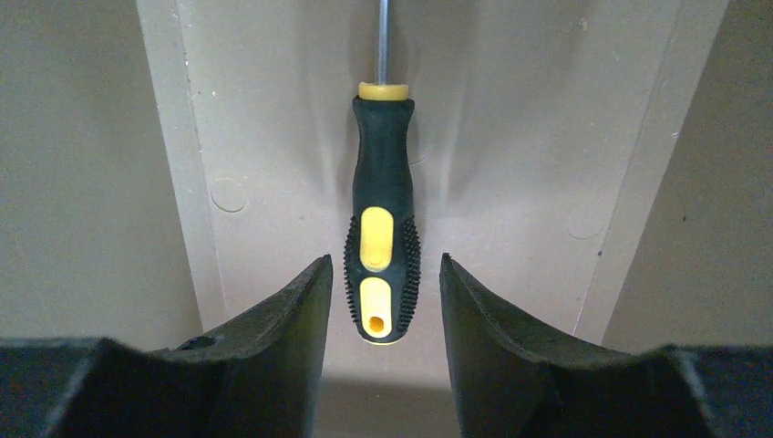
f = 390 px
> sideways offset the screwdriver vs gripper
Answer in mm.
Approximately 1 millimeter left.
